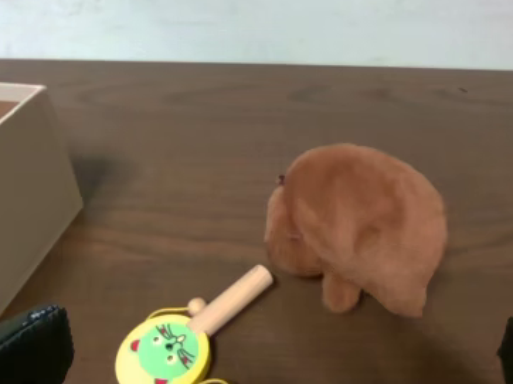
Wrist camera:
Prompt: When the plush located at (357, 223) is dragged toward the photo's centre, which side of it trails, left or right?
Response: right

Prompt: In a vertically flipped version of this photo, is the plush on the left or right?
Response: right

